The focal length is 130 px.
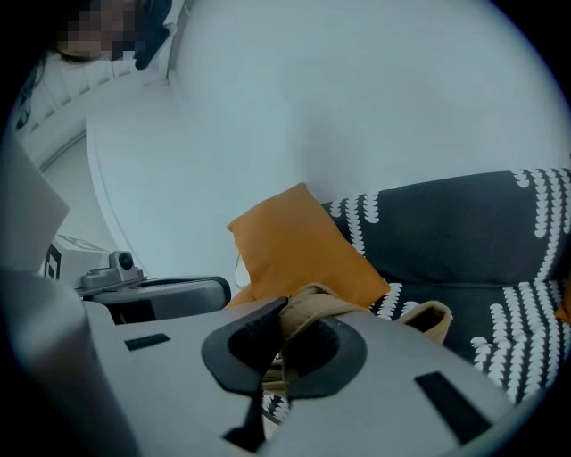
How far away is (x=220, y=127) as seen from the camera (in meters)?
0.75

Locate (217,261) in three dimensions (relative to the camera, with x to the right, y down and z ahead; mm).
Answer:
(-661, 303, 1170)

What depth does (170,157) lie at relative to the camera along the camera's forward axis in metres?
0.91

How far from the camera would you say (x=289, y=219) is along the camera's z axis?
444mm

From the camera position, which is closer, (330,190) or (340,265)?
(340,265)

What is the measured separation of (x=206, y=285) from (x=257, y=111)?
766 millimetres

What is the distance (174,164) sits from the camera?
937mm

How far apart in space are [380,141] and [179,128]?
162.7cm

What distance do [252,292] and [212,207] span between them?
1.01 meters

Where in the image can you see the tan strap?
[312, 309]

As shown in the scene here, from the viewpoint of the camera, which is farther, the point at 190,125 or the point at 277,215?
the point at 190,125

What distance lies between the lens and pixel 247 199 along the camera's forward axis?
0.91 metres

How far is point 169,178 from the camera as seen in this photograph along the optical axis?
0.92 metres

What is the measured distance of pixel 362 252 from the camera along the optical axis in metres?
0.45

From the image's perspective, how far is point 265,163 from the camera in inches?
26.23

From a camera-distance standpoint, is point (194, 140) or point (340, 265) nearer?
point (340, 265)

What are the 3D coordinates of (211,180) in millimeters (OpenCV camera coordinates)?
(-708, -456, 1112)

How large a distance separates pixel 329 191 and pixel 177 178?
126.5cm
